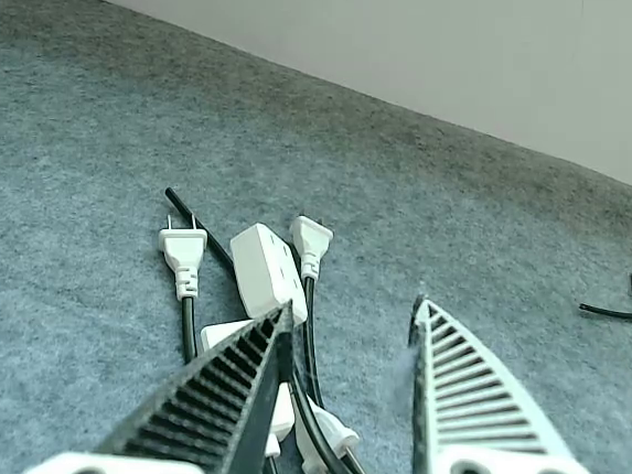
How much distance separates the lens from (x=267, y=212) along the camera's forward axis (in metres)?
0.29

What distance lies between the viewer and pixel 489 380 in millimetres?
107

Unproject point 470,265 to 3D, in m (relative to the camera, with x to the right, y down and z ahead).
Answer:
(0.095, 0.017, 0.306)

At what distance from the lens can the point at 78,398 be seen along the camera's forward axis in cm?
18.5

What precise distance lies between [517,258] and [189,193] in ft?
0.69

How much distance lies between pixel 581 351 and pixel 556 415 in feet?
0.18

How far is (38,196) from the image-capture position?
25.2 cm

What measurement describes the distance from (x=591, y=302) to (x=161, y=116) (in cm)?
30.0

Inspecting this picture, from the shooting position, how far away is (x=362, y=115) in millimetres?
406

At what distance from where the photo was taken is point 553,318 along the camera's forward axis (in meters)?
0.29

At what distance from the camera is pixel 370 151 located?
371 millimetres

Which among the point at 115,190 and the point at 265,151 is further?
the point at 265,151

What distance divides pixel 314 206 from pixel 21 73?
0.21 m

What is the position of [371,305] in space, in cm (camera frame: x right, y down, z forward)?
(2.9, 3.6, 25.9)

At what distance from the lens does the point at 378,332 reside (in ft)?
0.81

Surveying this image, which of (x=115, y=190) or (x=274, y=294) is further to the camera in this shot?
(x=115, y=190)

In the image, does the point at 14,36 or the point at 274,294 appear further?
the point at 14,36

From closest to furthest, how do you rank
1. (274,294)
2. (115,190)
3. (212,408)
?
1. (212,408)
2. (274,294)
3. (115,190)

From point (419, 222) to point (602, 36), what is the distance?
0.21 metres

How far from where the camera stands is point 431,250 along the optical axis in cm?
30.6

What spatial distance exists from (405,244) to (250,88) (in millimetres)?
179

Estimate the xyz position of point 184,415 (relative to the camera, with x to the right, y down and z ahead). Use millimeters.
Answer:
(-24, 33, 91)

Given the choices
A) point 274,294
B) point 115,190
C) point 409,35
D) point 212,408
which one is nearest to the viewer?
point 212,408
